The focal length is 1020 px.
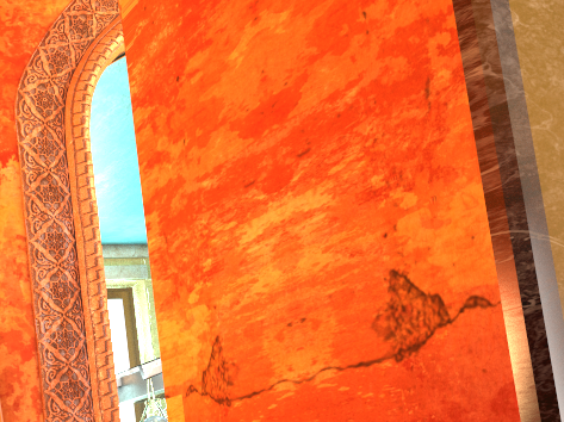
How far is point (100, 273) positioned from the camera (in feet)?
14.5

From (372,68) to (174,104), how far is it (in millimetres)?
676

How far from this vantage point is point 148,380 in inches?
380

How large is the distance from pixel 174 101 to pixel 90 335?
2.35 meters

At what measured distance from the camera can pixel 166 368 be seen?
2.22m

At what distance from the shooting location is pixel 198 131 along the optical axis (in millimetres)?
2105

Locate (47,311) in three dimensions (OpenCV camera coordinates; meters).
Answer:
(-0.93, 0.42, 4.32)

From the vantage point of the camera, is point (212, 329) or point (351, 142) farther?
point (212, 329)

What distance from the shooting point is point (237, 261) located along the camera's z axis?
1967 mm

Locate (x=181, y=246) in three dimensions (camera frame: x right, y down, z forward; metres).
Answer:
(-0.20, 0.08, 2.16)

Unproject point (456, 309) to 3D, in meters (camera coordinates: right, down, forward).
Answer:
(0.25, 0.14, 1.44)

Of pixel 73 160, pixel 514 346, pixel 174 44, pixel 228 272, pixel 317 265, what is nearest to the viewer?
pixel 514 346

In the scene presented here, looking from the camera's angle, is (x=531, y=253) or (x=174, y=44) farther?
(x=174, y=44)

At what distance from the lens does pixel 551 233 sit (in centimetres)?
137

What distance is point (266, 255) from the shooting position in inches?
74.0

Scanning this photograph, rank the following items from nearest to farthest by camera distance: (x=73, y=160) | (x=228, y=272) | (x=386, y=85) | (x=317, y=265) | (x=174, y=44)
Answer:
1. (x=386, y=85)
2. (x=317, y=265)
3. (x=228, y=272)
4. (x=174, y=44)
5. (x=73, y=160)

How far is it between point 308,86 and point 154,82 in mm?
595

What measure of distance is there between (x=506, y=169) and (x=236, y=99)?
0.73 meters

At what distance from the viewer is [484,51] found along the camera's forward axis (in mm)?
1421

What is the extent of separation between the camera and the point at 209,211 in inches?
81.2

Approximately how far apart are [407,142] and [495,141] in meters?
0.19

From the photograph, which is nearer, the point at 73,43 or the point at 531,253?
the point at 531,253

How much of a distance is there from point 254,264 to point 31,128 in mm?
2812
